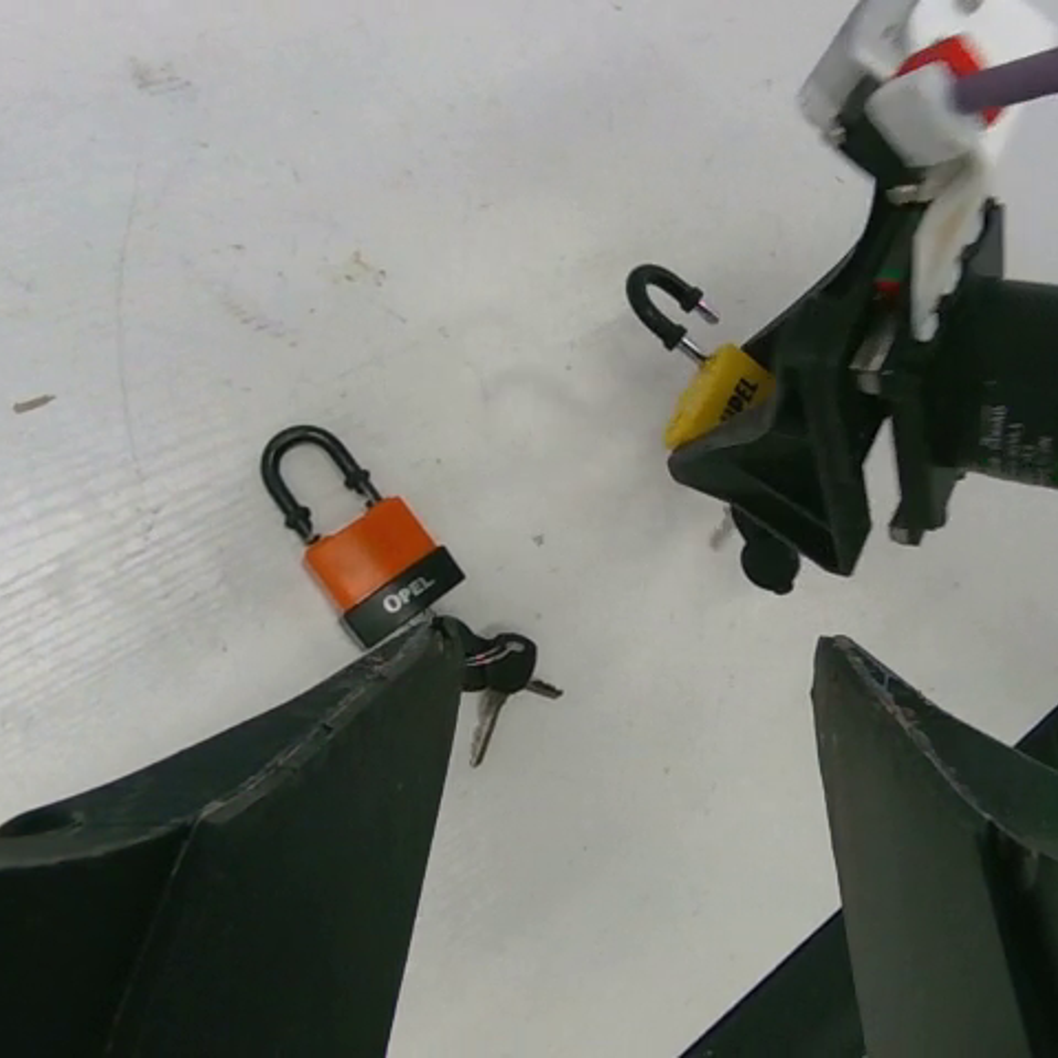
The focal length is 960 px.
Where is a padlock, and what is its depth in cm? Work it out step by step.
Location: (380, 567)
Opposite edges: (304, 560), (385, 496)
Size in pixels = √((385 - 304)² + (560 - 496)²) = 103 px
Physical size ≈ 3.7 cm
Distance = focal length · physical size / size in pixels = 960 · 3.7 / 103 = 34.5 cm
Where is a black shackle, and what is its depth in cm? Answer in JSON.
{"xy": [303, 435], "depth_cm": 35.6}
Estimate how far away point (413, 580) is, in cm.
35.1
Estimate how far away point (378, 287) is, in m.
0.38
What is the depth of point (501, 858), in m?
0.38
